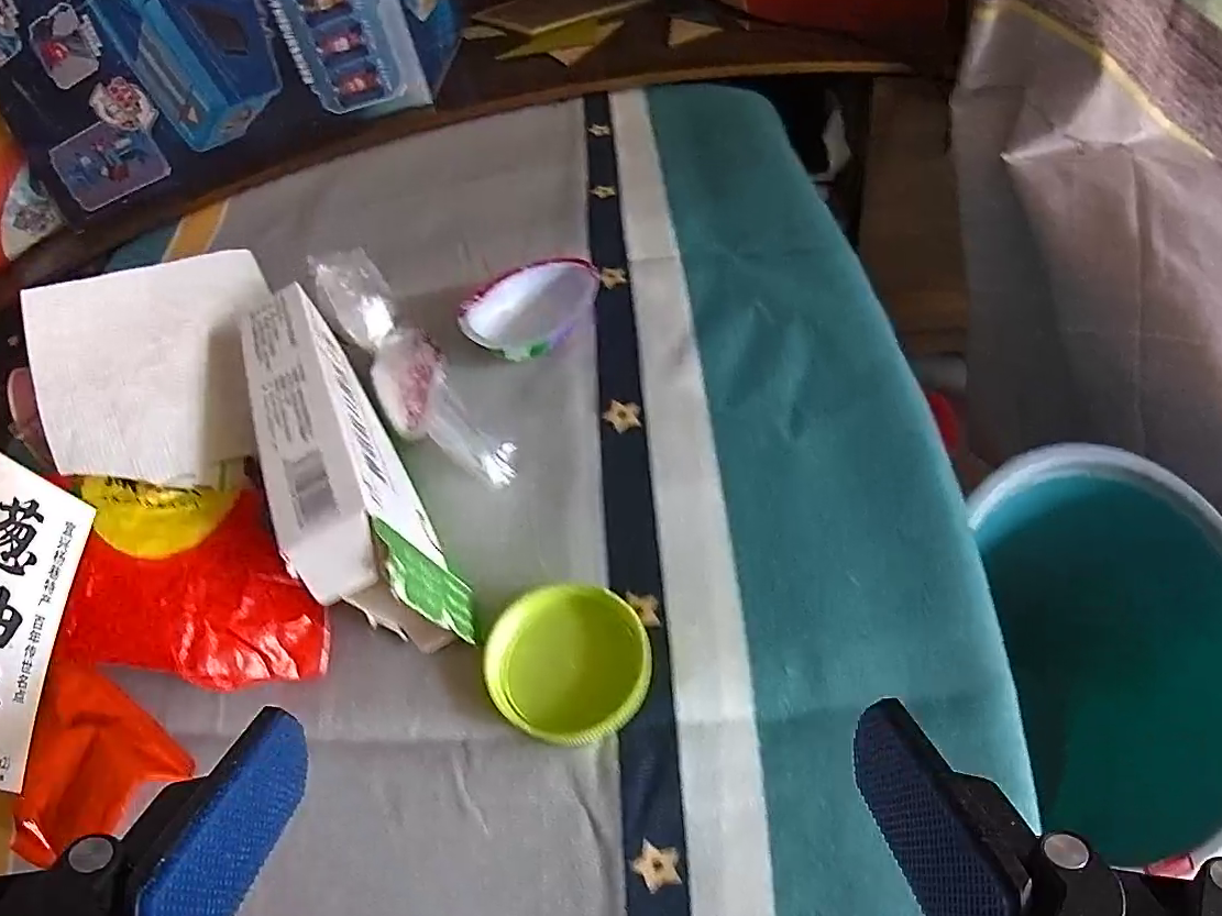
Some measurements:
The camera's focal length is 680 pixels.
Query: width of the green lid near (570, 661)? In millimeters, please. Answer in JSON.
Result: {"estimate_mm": 59}
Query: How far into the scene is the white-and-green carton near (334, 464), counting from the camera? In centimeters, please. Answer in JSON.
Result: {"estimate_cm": 21.0}
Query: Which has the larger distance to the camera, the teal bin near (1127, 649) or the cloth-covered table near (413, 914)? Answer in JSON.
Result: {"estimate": "teal bin"}
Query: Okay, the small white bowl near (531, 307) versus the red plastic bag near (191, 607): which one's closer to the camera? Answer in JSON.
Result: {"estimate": "red plastic bag"}
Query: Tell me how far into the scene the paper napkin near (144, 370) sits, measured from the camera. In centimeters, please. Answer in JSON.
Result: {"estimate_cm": 26.3}
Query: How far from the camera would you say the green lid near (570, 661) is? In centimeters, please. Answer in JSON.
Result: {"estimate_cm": 23.6}
